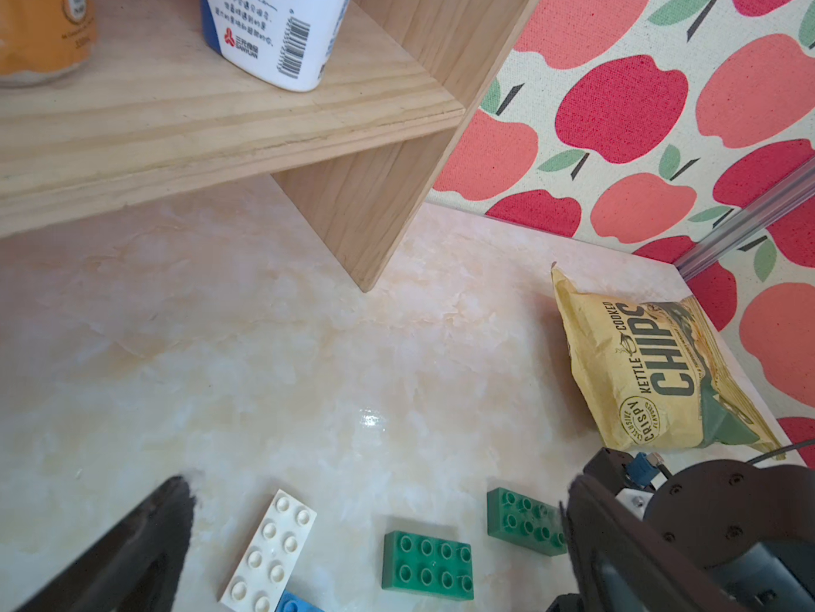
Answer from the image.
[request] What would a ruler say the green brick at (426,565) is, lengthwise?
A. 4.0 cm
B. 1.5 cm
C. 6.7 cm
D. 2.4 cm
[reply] C. 6.7 cm
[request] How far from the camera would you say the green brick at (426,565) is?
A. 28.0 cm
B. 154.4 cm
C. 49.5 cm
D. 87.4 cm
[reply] A. 28.0 cm
